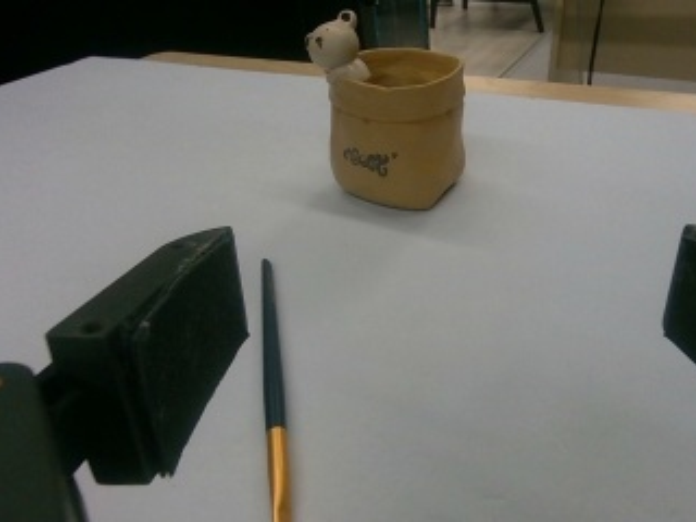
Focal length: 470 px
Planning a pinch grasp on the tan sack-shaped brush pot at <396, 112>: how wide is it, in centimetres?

around 7.6 centimetres

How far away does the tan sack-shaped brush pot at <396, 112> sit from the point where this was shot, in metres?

around 0.250 metres

